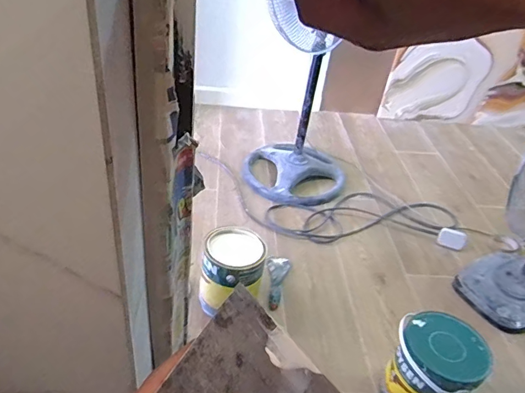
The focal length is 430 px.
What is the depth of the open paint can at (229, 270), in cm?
116.4
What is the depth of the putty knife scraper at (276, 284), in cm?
129.4
